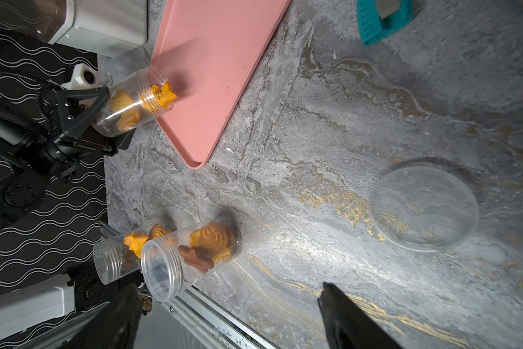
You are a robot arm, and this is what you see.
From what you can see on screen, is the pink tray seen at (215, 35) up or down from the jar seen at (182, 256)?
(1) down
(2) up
(2) up

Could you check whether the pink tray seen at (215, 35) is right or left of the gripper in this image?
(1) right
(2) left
(2) left

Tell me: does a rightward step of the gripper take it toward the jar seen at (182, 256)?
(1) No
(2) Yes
(1) No

